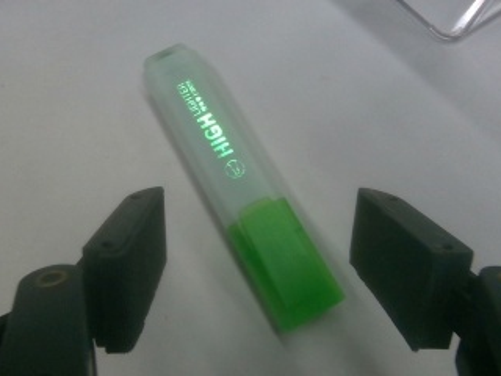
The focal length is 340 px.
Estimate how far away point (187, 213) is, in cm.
13.4
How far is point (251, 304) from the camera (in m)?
0.122
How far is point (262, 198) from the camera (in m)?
0.119
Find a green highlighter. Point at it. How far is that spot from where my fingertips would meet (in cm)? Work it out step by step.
Where the fingertips would meet: pixel (255, 208), depth ≈ 11.2 cm
Green highlighter: pixel (241, 212), depth ≈ 11.9 cm
Ahead = object depth - fingertip depth = 11.9 - 11.2 = 0.7 cm
Right of the fingertips ≈ -0.4 cm
Down from the fingertips ≈ 0.2 cm
Straight-line distance = √(ahead² + right² + down²) = √(0.7² + (-0.4)² + 0.2²) = 0.8 cm
